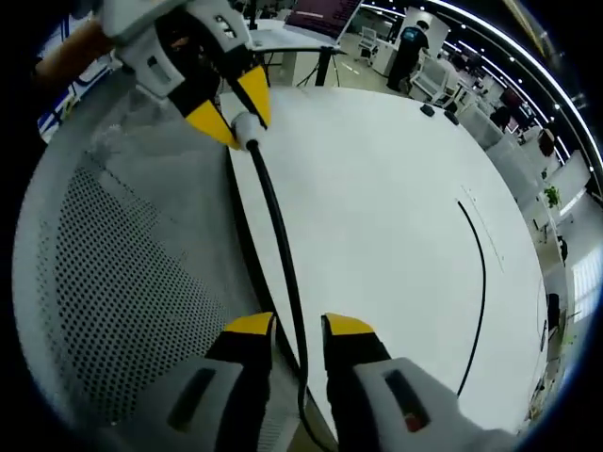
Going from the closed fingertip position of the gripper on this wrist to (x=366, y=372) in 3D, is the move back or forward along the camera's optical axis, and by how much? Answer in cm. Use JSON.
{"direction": "back", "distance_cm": 7.2}

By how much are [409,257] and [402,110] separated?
55.8 cm

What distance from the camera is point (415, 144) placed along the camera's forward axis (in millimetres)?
448

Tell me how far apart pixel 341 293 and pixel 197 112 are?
247 mm

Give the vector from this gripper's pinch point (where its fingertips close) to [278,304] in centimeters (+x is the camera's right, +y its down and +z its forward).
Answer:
(-3.2, 3.0, 10.2)

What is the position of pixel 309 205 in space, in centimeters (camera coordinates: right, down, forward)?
(1.2, -3.4, 29.8)

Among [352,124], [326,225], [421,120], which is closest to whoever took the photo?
[326,225]

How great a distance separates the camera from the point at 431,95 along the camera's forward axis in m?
1.684

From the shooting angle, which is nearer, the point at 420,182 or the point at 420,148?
the point at 420,182

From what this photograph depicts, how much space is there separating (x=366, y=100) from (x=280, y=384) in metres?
0.717

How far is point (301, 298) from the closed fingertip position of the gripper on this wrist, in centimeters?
11.4

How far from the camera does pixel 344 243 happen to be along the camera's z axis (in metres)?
0.280

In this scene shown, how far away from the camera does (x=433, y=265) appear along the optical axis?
0.287m

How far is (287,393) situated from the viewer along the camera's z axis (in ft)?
0.568

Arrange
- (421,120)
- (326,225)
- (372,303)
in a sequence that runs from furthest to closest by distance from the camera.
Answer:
(421,120), (326,225), (372,303)

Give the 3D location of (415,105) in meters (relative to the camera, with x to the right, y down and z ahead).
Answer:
(0.479, -0.515, 0.617)

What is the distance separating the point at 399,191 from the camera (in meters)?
0.348

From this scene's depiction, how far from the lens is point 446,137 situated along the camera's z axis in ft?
1.762

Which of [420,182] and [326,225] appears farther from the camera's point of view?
[420,182]

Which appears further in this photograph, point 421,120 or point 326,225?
point 421,120

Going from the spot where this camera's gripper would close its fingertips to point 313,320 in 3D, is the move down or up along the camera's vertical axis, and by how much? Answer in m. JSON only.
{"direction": "down", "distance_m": 0.051}

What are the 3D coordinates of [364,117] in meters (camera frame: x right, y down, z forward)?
(0.166, -0.296, 0.453)

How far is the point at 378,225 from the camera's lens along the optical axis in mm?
303

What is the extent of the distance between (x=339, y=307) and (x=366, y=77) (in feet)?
12.176

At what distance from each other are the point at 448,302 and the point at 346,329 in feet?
0.990

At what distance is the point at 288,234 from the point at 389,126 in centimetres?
43.0

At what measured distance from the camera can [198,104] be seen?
0.096 m
